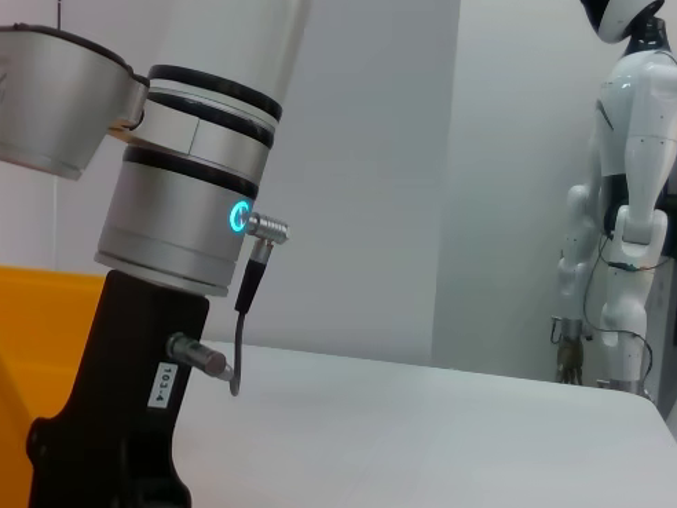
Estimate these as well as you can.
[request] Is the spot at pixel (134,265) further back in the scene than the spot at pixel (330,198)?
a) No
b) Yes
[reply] a
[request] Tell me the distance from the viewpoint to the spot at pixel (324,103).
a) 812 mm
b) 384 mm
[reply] a
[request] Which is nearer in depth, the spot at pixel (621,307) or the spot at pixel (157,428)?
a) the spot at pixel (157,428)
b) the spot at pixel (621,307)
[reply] a
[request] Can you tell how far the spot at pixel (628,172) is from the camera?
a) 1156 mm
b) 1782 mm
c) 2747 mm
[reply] b
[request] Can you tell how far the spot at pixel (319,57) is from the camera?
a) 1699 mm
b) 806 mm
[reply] b
